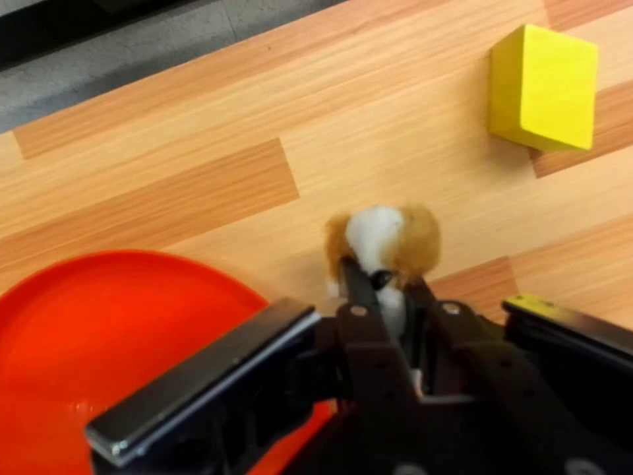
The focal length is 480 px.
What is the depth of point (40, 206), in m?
0.234
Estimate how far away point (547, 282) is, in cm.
22.9
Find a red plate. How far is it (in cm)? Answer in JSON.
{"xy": [114, 314], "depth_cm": 23.6}
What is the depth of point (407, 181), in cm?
22.6
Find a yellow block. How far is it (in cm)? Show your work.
Position in the image: (542, 60)
Edges: (490, 85), (596, 90)
Span in pixels = √((596 − 490)² + (90 − 85)²) = 106 px
Actual span ≈ 4.2 cm
Depth = focal length × actual span / span in pixels = 480 × 4.2 / 106 = 19.0 cm
